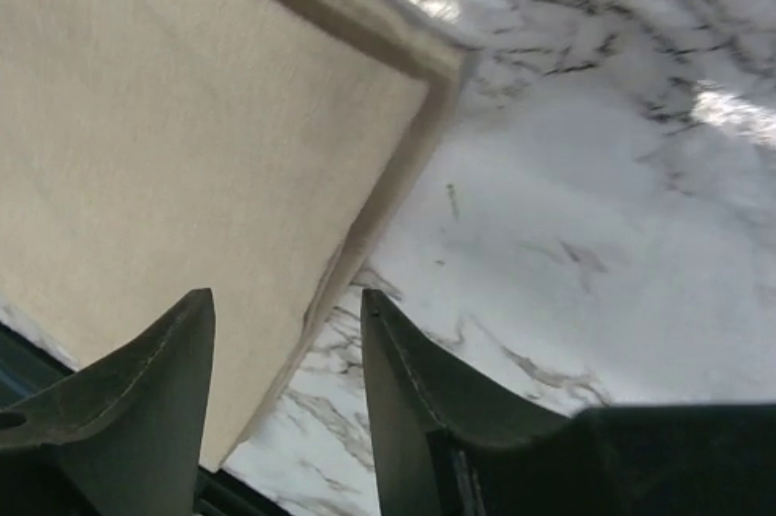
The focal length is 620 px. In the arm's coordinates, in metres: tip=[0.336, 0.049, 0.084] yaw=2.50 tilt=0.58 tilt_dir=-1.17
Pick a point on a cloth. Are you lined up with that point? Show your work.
Cloth: pixel (147, 104)
Where the gripper would land: (396, 177)
Gap right in the picture ≈ -0.103 m
Gap up in the picture ≈ 0.006 m
Picture right, in the arm's axes = (cos(yaw), sin(yaw)) = (cos(2.50), sin(2.50)) = (-0.801, 0.598)
Picture up, in the arm's axes = (-sin(yaw), cos(yaw)) = (-0.598, -0.801)
Move = gap right × picture right + gap up × picture up = -0.103 × (-0.801, 0.598) + 0.006 × (-0.598, -0.801) = (0.079, -0.066) m
New position = tip + move = (0.336, 0.049) + (0.079, -0.066) = (0.415, -0.017) m
Distance to move = √(0.079² + (-0.066)²) = 0.103 m
Lined up (within 0.02 m)? 0.103 ≥ 0.02, so no
